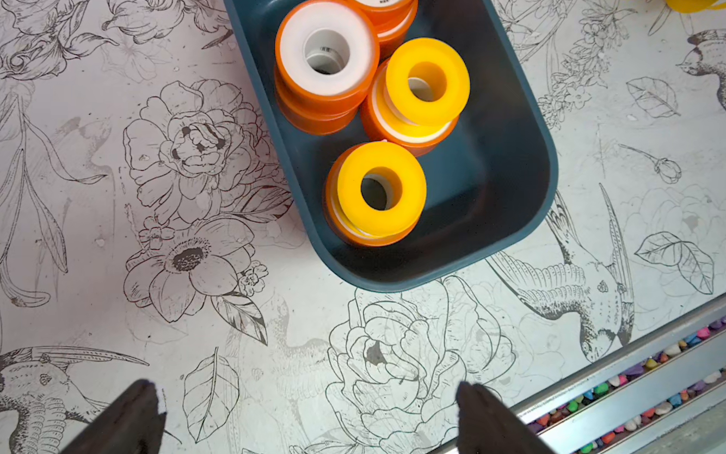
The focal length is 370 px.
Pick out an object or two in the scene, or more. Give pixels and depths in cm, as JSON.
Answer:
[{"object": "table", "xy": [31, 215], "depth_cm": 24.2}, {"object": "box", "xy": [502, 169], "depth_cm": 28.5}]

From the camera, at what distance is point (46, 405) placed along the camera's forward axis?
237 mm

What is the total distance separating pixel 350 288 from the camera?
283mm

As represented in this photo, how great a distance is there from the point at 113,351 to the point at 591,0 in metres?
0.473

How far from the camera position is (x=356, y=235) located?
0.253 m

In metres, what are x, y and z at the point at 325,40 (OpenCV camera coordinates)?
(-0.027, -0.123, 0.247)

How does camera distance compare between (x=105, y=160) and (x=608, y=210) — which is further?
(x=608, y=210)

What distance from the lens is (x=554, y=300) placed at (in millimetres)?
312

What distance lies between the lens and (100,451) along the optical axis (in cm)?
6.3

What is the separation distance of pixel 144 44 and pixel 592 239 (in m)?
0.388

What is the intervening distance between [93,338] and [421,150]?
0.891 feet

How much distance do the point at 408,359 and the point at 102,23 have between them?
34.6 centimetres

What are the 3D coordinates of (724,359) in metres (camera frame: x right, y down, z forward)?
(0.273, 0.092, 0.334)

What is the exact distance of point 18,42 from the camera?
24.7cm

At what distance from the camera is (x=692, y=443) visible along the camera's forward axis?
0.320 metres

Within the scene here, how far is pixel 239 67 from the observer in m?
0.279

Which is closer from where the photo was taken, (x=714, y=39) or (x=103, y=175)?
(x=103, y=175)

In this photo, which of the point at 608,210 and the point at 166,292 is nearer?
the point at 166,292
